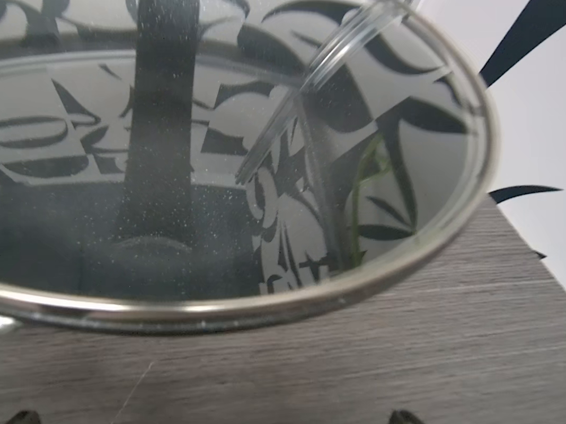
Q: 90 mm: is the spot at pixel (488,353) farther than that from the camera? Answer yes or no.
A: yes
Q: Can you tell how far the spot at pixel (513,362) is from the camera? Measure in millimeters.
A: I'd estimate 203 mm.
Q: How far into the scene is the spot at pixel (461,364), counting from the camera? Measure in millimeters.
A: It's about 193 mm away.
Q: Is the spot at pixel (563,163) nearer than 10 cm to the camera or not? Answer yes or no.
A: no
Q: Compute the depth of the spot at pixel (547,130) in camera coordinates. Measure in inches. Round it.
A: Estimated at 13 in.
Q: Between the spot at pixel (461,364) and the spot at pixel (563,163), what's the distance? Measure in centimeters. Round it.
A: Close to 21 cm.
